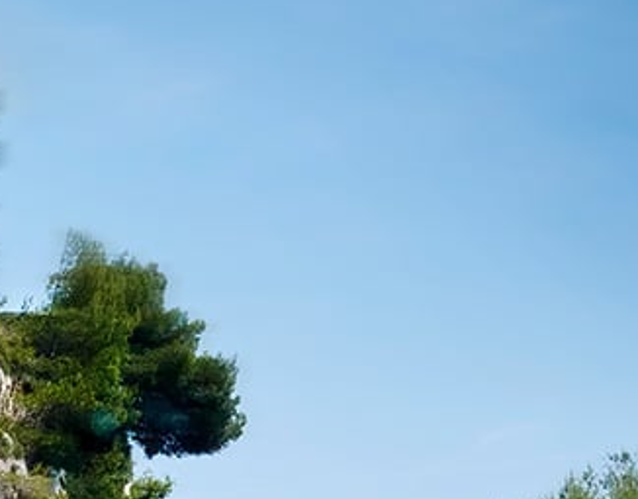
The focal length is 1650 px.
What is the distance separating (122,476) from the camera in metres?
53.2

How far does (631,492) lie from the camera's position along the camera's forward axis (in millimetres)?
44986

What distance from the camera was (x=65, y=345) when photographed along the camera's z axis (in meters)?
50.0

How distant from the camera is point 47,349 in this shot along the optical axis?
5038 cm

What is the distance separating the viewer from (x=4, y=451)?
4512cm

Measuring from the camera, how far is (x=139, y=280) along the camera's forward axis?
2427 inches

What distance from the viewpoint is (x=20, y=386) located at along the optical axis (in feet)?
160
